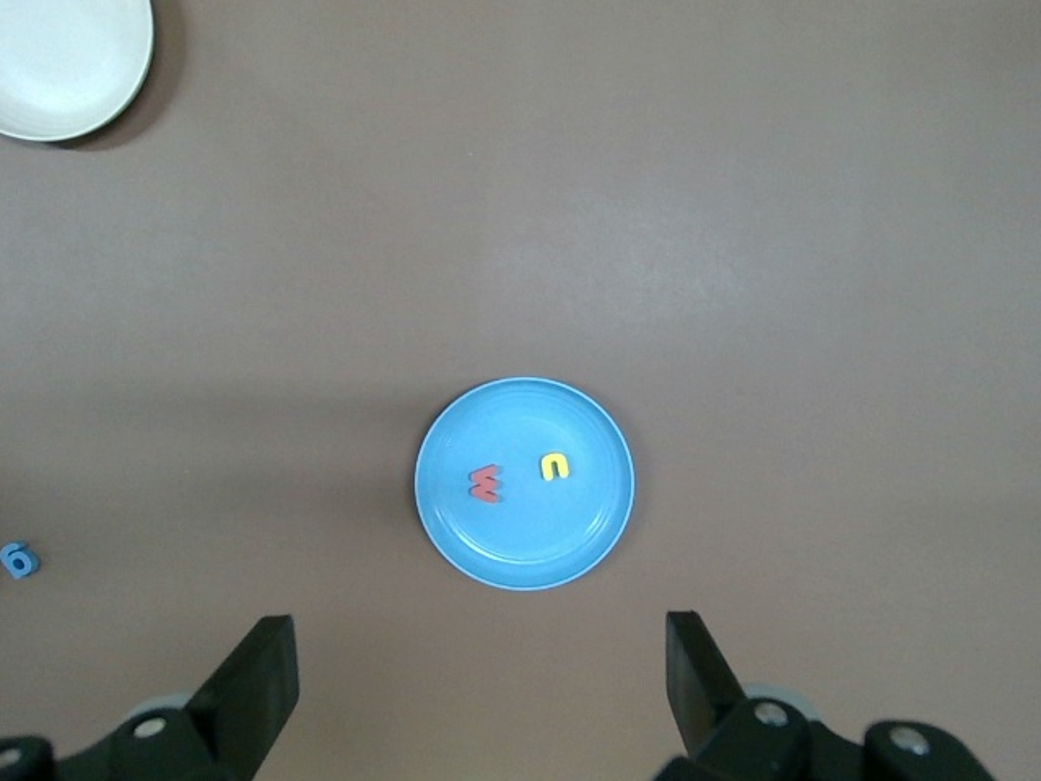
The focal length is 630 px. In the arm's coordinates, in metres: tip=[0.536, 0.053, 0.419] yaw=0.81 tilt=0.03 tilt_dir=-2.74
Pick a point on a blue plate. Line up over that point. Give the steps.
Blue plate: pixel (526, 480)
Spot straight below the gripper: (520, 411)
Offset right in the image ≈ 0.005 m
Offset up in the image ≈ -0.066 m
Image right, in the arm's axes = (cos(yaw), sin(yaw)) = (cos(0.81), sin(0.81)) = (0.689, 0.724)
Image up, in the arm's axes = (-sin(yaw), cos(yaw)) = (-0.724, 0.689)
Move = offset right × image right + offset up × image up = 0.005 × (0.689, 0.724) + (-0.066) × (-0.724, 0.689) = (0.051, -0.042) m
New position = tip + move = (0.536, 0.053) + (0.051, -0.042) = (0.587, 0.011) m
Distance to move = √(0.051² + (-0.042)²) = 0.066 m
Already lined up (within 0.02 m)? 0.066 ≥ 0.02, so no
